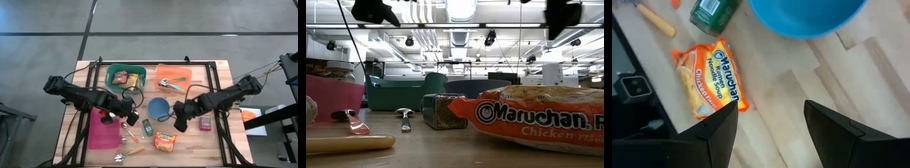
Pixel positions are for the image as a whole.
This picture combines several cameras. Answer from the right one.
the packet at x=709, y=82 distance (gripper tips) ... 0.174 metres.
